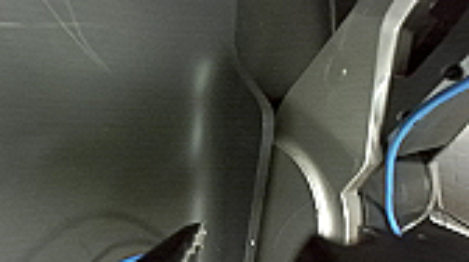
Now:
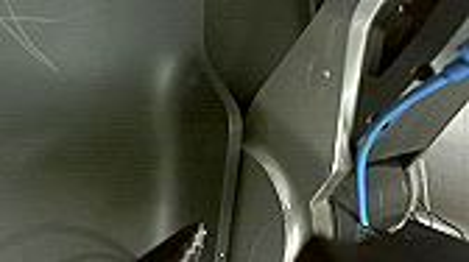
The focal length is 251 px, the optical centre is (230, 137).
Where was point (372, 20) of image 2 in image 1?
[403, 23]
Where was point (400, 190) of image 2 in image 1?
[422, 186]
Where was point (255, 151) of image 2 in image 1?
[286, 146]
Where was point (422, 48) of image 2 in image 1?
[453, 49]
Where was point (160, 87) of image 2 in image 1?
[197, 85]
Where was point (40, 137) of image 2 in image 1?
[94, 131]
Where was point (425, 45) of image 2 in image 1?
[455, 47]
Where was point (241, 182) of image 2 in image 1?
[271, 175]
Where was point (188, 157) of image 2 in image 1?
[221, 151]
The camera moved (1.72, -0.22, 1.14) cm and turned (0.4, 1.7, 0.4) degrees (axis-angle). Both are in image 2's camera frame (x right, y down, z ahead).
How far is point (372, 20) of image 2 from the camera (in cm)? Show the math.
Same point in image 1: (403, 23)
Lens distortion: small
Without the rotation = (403, 23) rotated by (-0.4, -1.7, -0.4) degrees = (391, 26)
Shift in x = 391 - 372 = 19 px
Pixels from centre = 391 - 230 = 161 px
Depth = (focal length * move right - pixels from centre * move ahead) / shift = (251 * 1.72 - 161 * 1.14) / 19 = (431.72 - 183.54) / 19 = 248.18 / 19 = 13.1 cm
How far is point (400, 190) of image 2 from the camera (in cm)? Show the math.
Same point in image 1: (422, 186)
Lens distortion: small
Without the rotation = (422, 186) rotated by (-0.4, -1.7, -0.4) degrees = (411, 185)
Shift in x = 411 - 400 = 11 px
Pixels from centre = 411 - 230 = 181 px
Depth = (focal length * move right - pixels from centre * move ahead) / shift = (251 * 1.72 - 181 * 1.14) / 11 = (431.72 - 206.34) / 11 = 225.38 / 11 = 20.5 cm
